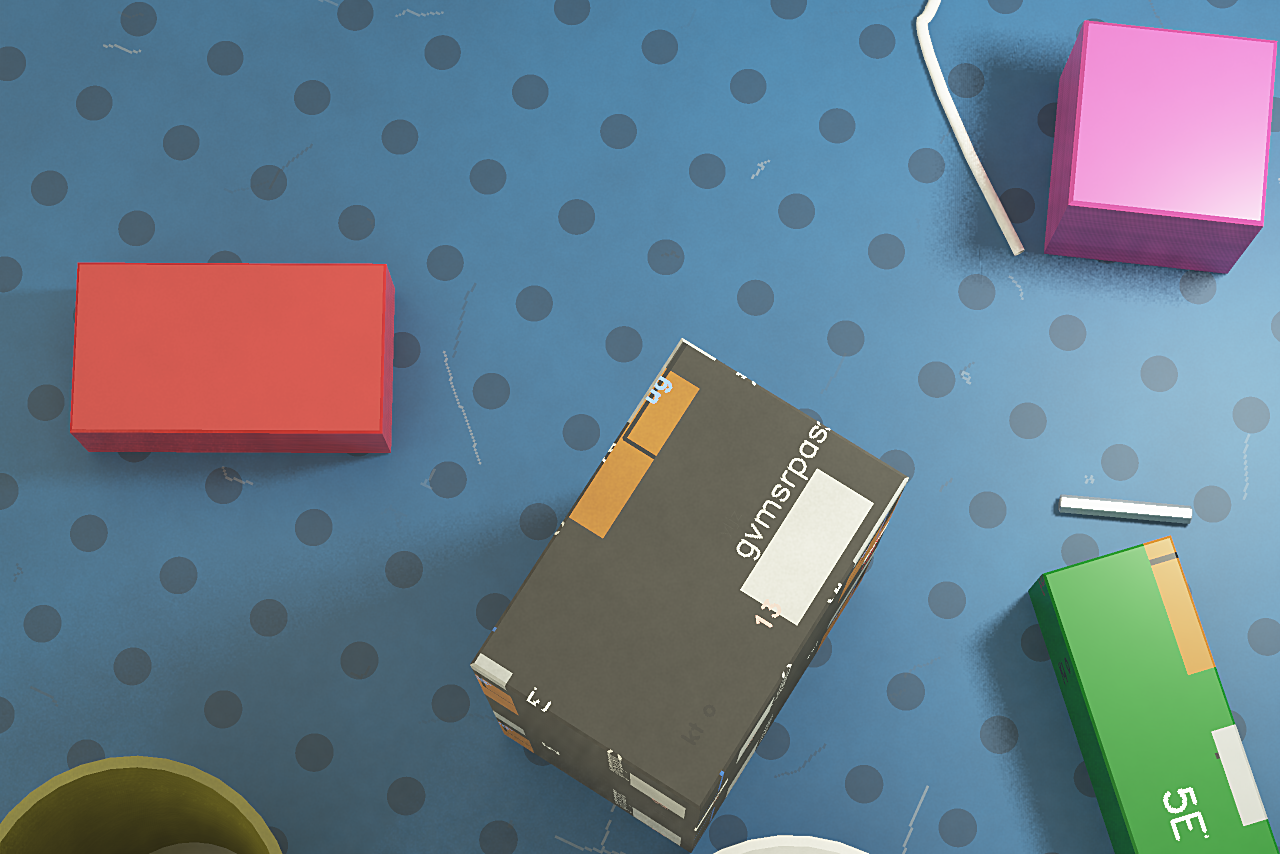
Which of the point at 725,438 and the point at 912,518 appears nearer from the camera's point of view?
the point at 725,438

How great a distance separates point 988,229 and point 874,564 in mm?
111

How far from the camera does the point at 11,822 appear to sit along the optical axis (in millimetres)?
765

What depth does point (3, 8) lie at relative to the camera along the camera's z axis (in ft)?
3.03

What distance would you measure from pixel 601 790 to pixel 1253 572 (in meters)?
0.21

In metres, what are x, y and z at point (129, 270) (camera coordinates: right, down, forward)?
(-0.152, -0.047, 0.873)

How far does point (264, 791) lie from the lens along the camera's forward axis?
87.3 cm

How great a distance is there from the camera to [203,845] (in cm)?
86.6

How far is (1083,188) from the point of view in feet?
2.79

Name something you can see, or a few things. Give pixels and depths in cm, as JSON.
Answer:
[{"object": "block", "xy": [1161, 147], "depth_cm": 85.3}, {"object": "box", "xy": [233, 357], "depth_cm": 86.8}]

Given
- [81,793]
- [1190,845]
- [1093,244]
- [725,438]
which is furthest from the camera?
[1093,244]

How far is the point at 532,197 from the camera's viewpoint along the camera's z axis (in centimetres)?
91.0

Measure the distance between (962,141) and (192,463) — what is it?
25.6 centimetres

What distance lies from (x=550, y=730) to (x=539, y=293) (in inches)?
7.58

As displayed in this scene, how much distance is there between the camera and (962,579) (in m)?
0.89

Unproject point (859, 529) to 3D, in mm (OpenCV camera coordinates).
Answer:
(53, 25, 716)

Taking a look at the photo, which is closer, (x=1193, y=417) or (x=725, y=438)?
(x=725, y=438)

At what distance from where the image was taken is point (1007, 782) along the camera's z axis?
87.3 centimetres
